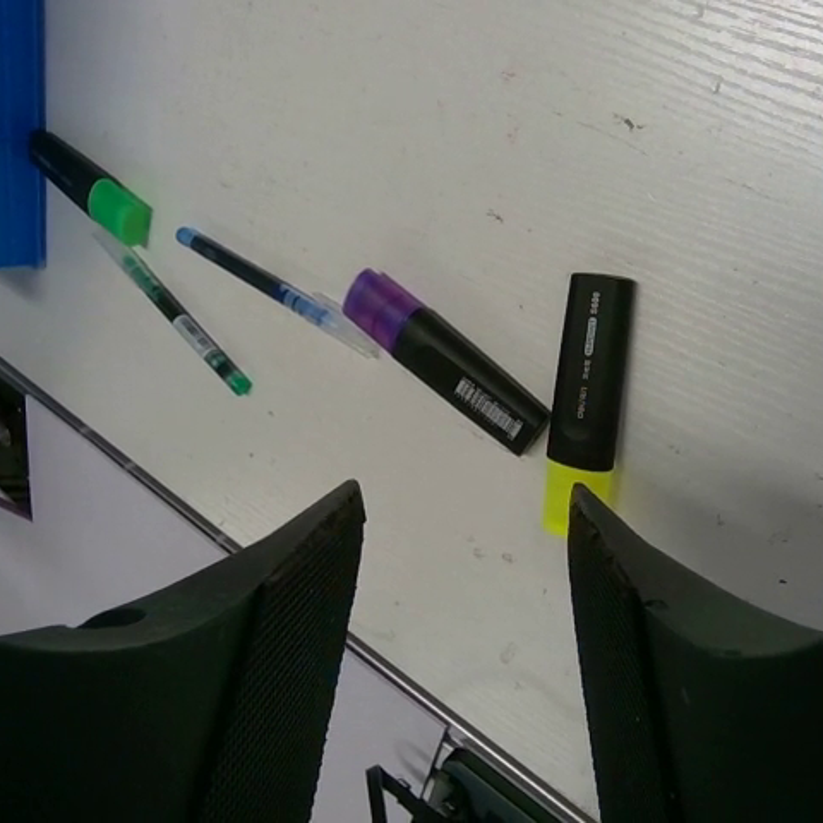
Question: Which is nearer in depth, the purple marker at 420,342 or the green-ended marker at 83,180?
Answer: The purple marker.

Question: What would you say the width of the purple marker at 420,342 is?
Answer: Around 1.0 inches, I'd say.

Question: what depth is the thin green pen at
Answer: It's about 15.4 inches away.

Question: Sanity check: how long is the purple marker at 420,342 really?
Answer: It comes to about 4.2 inches.

